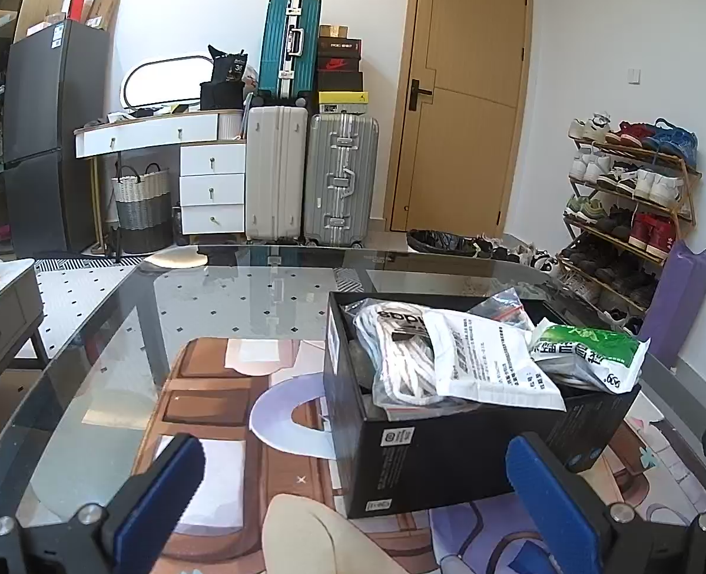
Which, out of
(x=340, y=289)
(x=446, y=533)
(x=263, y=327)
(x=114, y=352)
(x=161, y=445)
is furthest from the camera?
(x=340, y=289)

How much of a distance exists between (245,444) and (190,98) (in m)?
2.061

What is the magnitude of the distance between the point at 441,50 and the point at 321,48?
0.843 meters

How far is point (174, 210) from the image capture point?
72.06 inches

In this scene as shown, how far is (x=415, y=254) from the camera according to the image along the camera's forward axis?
591 mm

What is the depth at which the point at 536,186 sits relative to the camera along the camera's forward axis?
7.146 ft

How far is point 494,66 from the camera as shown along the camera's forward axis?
6.676 ft

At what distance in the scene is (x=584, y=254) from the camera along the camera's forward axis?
5.076 ft

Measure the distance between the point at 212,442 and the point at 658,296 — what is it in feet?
4.970

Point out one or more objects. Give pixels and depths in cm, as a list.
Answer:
- black box (454,457): 14.7 cm
- green-and-white pouch (589,354): 16.3 cm
- white printed bag (489,360): 15.8 cm
- printed mat (241,557): 12.8 cm
- shoe rack (630,198): 116.6 cm
- door (463,92): 210.5 cm

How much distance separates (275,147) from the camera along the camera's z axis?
1670 mm

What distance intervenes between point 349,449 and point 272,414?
0.293ft

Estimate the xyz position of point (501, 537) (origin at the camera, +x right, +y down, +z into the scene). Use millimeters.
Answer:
(81, 131, 147)

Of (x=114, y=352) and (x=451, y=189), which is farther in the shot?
(x=451, y=189)

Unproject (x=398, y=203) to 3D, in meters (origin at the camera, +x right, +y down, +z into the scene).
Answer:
(0.306, -0.570, 2.391)

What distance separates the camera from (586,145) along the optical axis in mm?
1458

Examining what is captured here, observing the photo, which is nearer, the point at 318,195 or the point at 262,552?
the point at 262,552

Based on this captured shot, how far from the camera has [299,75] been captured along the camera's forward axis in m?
1.584
